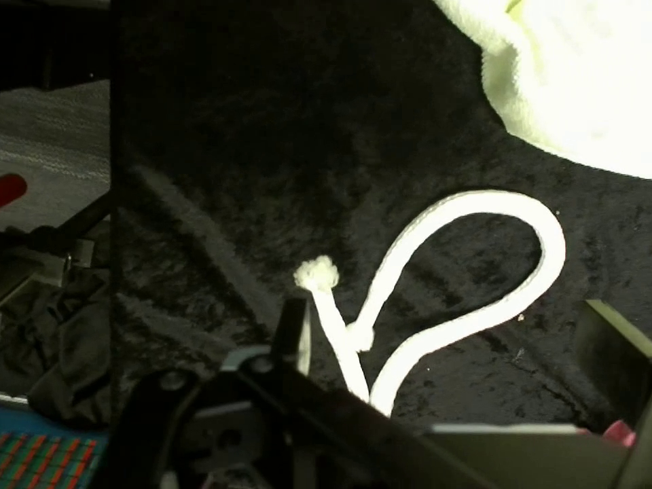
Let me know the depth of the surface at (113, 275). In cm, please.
The camera sees the surface at (113, 275) at a depth of 31.1cm.
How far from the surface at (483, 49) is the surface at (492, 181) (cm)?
The distance of the surface at (492, 181) from the surface at (483, 49) is about 7.5cm.
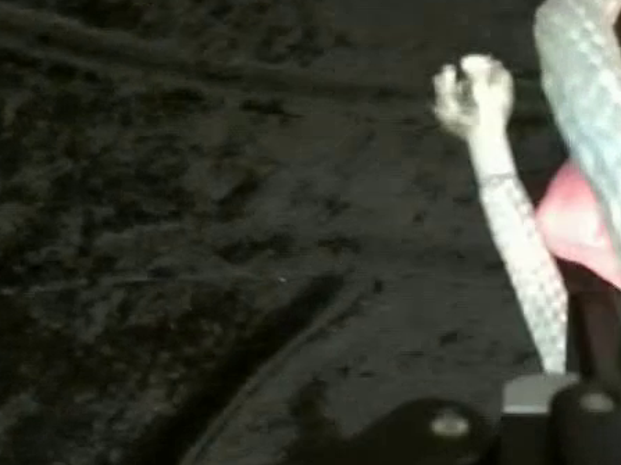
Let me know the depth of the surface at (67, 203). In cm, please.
The camera sees the surface at (67, 203) at a depth of 36.8cm.
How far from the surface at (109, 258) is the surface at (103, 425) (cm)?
The distance of the surface at (103, 425) from the surface at (109, 258) is about 8.0cm.
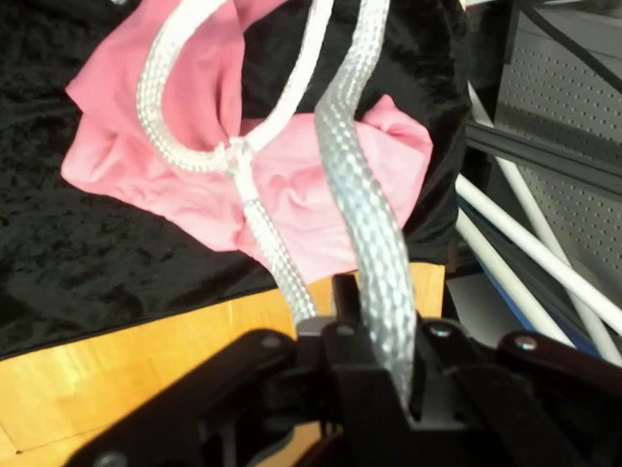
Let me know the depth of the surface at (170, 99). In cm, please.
The camera sees the surface at (170, 99) at a depth of 30.7cm.
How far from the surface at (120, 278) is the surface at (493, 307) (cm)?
The distance of the surface at (493, 307) from the surface at (120, 278) is about 129.3cm.
